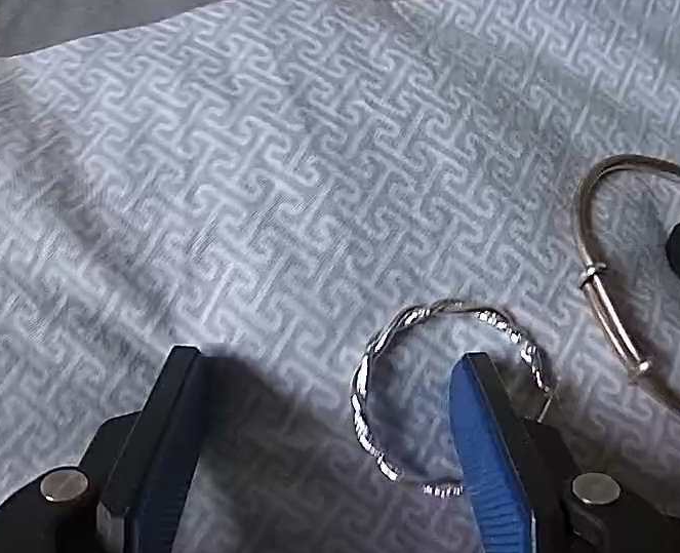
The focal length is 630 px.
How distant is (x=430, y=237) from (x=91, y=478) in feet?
0.254

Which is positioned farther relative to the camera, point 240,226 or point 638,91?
point 638,91

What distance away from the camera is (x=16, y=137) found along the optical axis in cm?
12.6

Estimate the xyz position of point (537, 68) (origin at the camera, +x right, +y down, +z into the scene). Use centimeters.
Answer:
(5.1, -5.2, 14.9)

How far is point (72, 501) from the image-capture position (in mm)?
73

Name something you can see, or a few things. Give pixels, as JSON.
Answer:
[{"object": "larger thin wire bangle", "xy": [612, 307]}, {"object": "small twisted silver bangle", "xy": [376, 379]}]

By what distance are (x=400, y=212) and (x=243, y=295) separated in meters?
0.035

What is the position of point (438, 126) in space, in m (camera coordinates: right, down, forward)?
(0.022, -0.032, 0.134)

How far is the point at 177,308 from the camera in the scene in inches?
4.47

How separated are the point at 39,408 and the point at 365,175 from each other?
3.08 inches

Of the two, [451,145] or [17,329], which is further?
[451,145]

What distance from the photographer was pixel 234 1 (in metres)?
0.147

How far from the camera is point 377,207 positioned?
0.125 m

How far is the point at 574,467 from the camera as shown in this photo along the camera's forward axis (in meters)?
0.084

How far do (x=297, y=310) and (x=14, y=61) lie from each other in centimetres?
9.6

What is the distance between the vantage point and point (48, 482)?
2.97 inches

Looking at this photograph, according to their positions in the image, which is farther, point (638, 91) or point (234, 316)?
point (638, 91)

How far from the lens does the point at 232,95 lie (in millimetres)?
134
